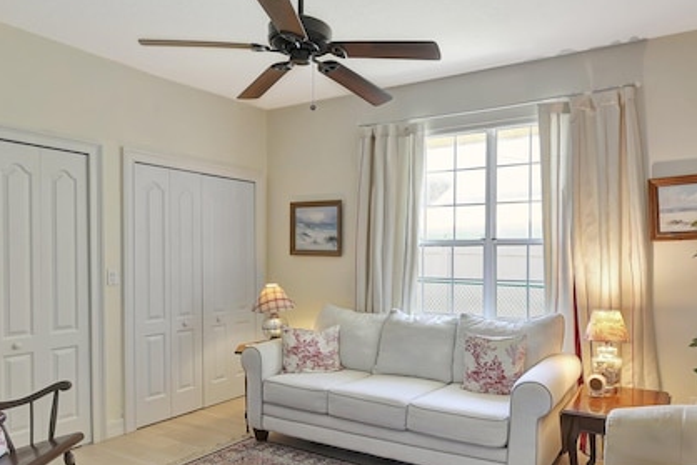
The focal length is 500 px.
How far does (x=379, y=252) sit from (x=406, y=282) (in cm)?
34

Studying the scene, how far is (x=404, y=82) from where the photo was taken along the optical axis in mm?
4173

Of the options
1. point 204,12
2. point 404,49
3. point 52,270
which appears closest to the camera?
point 404,49

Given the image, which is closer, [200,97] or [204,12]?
[204,12]

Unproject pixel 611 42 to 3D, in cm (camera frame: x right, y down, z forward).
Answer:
(173, -125, 316)

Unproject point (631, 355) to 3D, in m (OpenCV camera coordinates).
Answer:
(1.81, 0.79, 2.98)

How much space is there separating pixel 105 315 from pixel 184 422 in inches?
41.3

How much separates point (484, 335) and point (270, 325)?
183 cm

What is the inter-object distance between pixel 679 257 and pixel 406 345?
75.1 inches

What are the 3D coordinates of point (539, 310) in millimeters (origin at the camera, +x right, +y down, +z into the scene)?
(1402, 574, 3509)

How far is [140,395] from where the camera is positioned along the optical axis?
409 centimetres

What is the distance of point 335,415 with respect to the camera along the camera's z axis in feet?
10.5

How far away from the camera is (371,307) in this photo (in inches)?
166

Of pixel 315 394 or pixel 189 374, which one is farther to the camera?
pixel 189 374

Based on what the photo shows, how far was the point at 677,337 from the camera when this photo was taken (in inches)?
114

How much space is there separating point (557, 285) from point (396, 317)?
1.21m

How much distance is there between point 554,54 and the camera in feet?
11.1

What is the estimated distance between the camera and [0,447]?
2774mm

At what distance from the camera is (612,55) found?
3.22 metres

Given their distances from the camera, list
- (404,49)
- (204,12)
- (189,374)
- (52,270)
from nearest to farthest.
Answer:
(404,49)
(204,12)
(52,270)
(189,374)

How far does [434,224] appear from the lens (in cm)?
409

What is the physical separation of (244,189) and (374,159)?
1367 mm

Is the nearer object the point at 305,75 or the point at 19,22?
the point at 19,22
